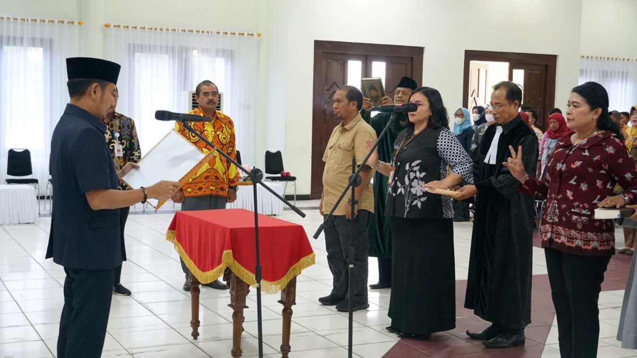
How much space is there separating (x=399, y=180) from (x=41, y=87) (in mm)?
8650

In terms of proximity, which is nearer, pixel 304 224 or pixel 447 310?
pixel 447 310

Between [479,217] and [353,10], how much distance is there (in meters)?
8.22

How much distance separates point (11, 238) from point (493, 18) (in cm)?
904

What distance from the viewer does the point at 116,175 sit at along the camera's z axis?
303 centimetres

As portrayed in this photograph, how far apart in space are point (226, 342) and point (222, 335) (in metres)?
0.15

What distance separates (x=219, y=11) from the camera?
12.1m

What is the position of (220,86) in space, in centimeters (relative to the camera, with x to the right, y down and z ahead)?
(-169, -160, 1204)

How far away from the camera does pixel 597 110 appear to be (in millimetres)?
3201

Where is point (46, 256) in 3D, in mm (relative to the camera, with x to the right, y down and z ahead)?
(-1246, 357, 3203)

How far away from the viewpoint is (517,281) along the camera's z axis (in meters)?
4.16

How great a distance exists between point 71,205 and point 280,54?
9.27 m

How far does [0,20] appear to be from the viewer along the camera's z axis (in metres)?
10.8

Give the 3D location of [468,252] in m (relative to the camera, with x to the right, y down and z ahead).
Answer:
(1.66, 0.81, 7.72)

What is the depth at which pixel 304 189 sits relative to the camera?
12023 millimetres

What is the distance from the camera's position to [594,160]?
124 inches

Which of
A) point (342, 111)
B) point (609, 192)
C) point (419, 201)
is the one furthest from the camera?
point (342, 111)

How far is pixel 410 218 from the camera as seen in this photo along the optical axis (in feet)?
13.8

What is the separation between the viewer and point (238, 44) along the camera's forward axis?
1211 centimetres

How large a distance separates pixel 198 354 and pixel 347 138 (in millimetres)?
1822

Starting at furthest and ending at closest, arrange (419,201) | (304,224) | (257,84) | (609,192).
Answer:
(257,84) > (304,224) > (419,201) > (609,192)

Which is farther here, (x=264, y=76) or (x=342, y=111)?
(x=264, y=76)
